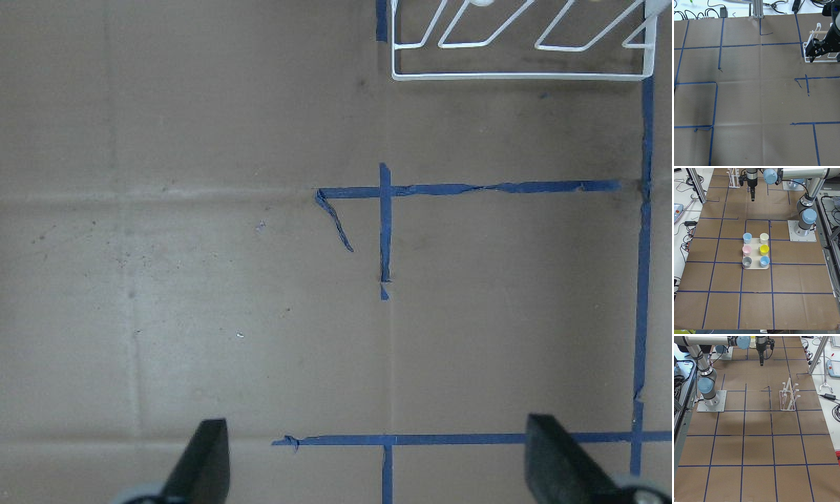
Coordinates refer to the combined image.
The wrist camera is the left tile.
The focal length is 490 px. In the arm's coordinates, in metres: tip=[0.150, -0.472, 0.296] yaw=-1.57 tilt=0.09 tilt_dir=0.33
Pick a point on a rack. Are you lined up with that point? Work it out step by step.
Rack: pixel (514, 75)
Going straight down, the gripper lands at: (362, 304)
Offset right in the image ≈ 0.142 m
Offset up in the image ≈ 0.207 m
Image right, in the arm's axes = (cos(yaw), sin(yaw)) = (cos(-1.57), sin(-1.57)) = (0.001, -1.000)
Image up, in the arm's axes = (-sin(yaw), cos(yaw)) = (1.000, 0.001)
Move = offset right × image right + offset up × image up = 0.142 × (0.001, -1.000) + 0.207 × (1.000, 0.001) = (0.207, -0.142) m
New position = tip + move = (0.150, -0.472) + (0.207, -0.142) = (0.357, -0.614) m
Length of the move = √(0.207² + (-0.142)²) = 0.251 m
Lined up (within 0.02 m)? 0.251 ≥ 0.02, so no
